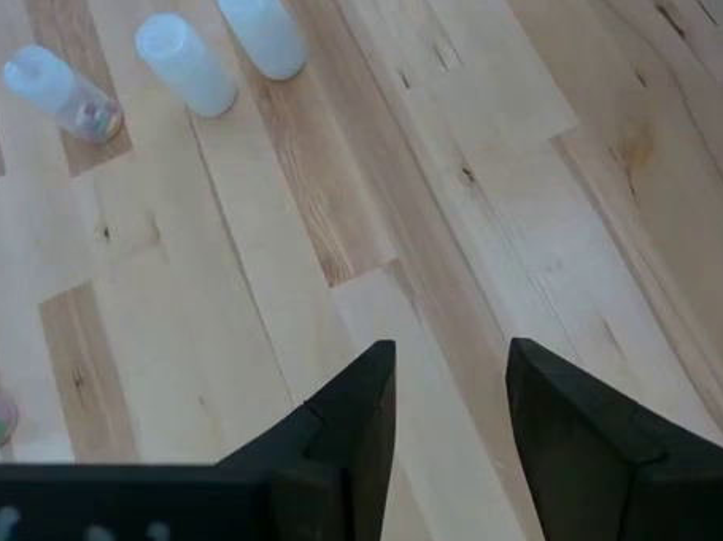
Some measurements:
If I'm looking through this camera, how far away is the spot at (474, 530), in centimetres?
About 25.5 centimetres.
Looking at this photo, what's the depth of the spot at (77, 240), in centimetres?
Estimated at 34.8 centimetres.
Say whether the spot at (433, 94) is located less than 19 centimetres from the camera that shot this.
no
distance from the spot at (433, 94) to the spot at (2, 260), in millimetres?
About 300 millimetres, straight-line.
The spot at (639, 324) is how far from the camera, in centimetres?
The depth is 26.1 centimetres.
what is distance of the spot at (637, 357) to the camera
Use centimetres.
Roughly 25.7 centimetres.
